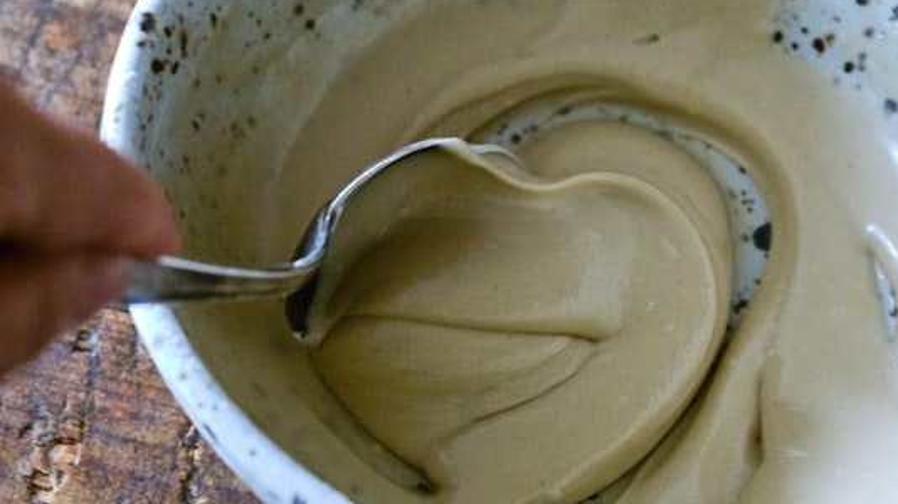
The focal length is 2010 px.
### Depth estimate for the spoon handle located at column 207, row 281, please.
about 33.6 cm

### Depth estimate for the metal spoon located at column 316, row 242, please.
about 39.6 cm

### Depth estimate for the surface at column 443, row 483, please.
about 39.2 cm

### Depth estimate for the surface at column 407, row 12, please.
about 43.7 cm

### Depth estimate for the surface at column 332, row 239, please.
about 39.9 cm

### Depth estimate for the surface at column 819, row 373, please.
about 41.1 cm

